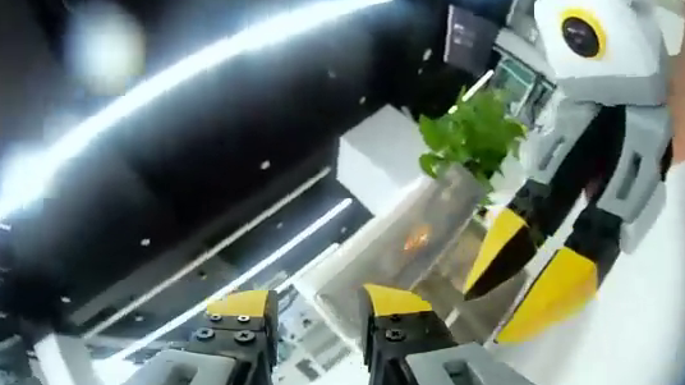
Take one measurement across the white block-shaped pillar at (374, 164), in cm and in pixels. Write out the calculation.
Actual size: about 136.2 cm
Edge pixels: (350, 191), (412, 122)
Size in pixels = sqrt((412 - 350)^2 + (191 - 122)^2) = 93 px
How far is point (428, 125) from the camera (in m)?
0.63
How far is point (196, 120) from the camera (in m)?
2.29
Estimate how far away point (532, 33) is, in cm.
379.3
